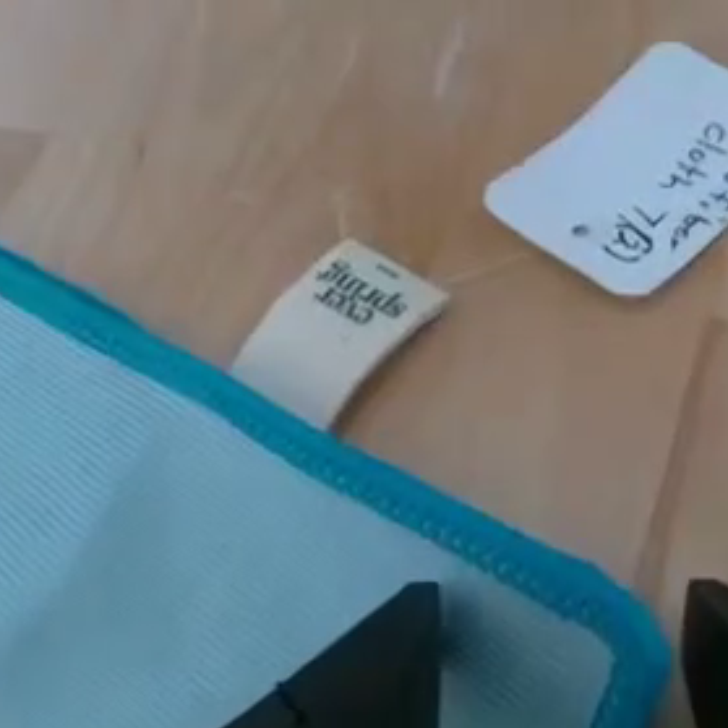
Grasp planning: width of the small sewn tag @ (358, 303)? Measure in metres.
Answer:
0.029 m
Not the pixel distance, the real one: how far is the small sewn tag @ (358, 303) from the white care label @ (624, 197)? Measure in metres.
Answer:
0.045 m
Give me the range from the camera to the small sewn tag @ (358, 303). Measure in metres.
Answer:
0.133 m
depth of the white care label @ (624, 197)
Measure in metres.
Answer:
0.132 m
